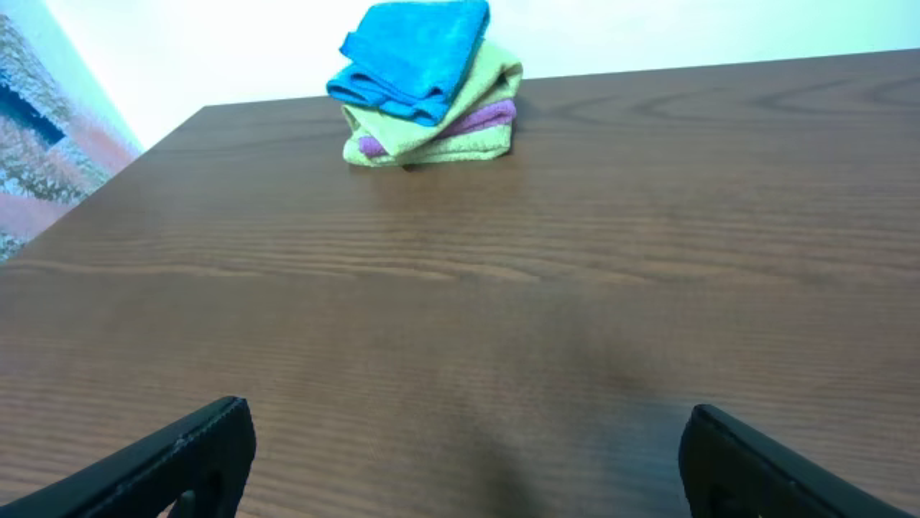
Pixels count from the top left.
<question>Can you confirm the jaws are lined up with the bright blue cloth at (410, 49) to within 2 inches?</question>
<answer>Nope</answer>
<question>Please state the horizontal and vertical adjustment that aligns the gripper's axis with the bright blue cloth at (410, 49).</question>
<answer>Left by 2.0 inches, then up by 2.3 inches</answer>
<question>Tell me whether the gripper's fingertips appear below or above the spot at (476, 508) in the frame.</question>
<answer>Above</answer>
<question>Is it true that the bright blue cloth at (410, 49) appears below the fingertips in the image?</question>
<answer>Nope</answer>
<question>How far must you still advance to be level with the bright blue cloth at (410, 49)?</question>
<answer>Approximately 15.7 inches</answer>
